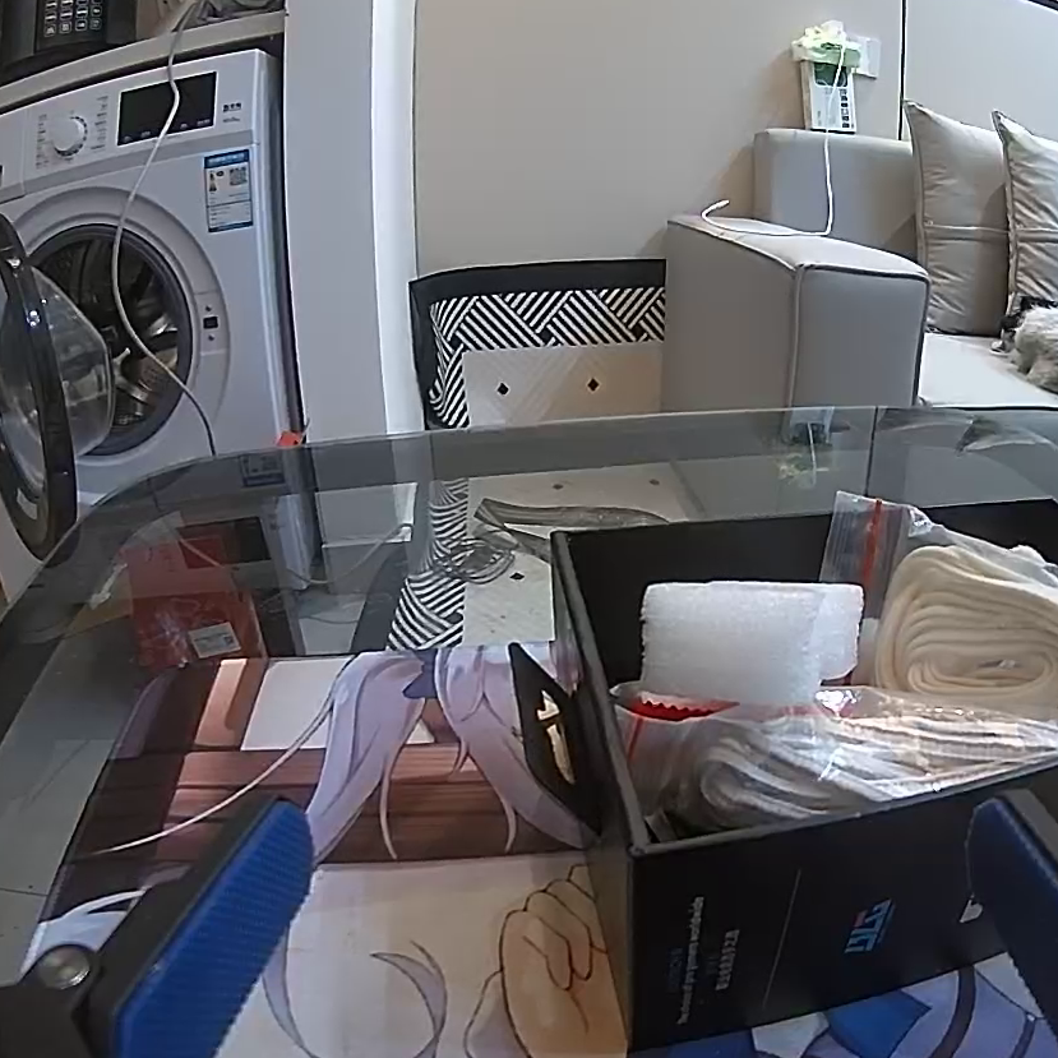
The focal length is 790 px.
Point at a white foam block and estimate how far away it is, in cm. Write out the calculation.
Location: (738, 641)
Opposite edges: (750, 706), (753, 580)
Span in pixels = √((753 - 750)² + (706 - 580)²) = 126 px
Real span ≈ 2.6 cm
Depth = focal length × real span / span in pixels = 790 × 2.6 / 126 = 16.3 cm
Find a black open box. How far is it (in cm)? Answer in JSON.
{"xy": [776, 922], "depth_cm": 13.7}
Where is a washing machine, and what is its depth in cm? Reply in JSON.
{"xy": [138, 283], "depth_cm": 89.7}
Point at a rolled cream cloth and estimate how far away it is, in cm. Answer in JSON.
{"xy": [1006, 641], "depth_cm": 18.3}
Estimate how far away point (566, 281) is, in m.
1.529
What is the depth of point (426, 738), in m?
0.250
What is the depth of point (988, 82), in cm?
142.5
